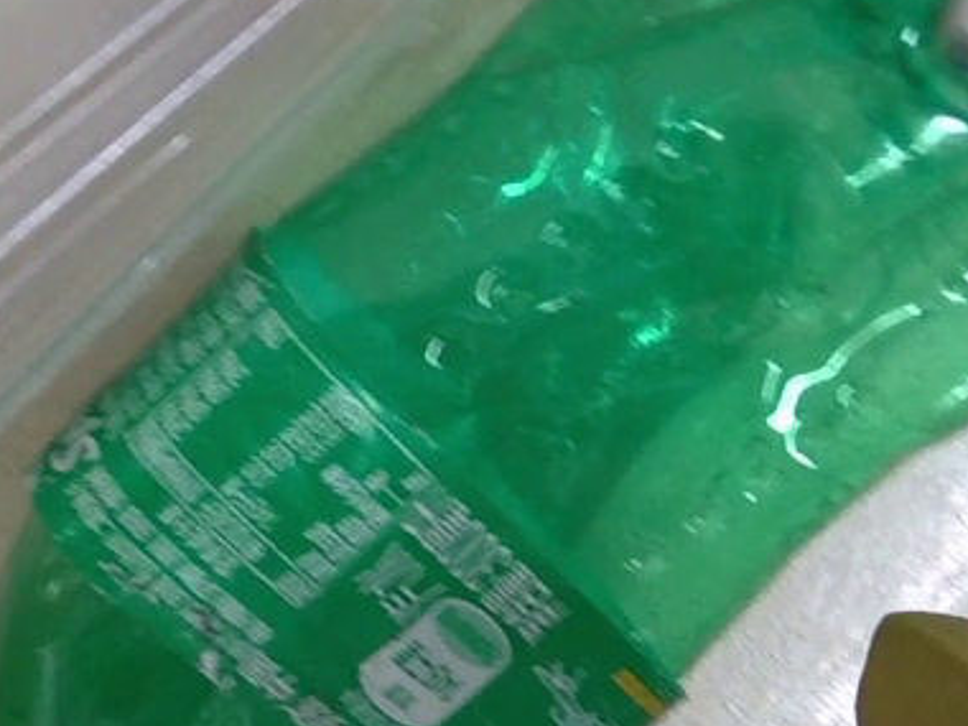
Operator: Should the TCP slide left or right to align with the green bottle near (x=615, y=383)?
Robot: Right
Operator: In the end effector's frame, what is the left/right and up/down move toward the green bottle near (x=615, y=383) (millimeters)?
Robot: Right: 24 millimeters and up: 25 millimeters
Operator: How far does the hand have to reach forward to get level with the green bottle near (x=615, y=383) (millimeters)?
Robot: Around 11 millimeters
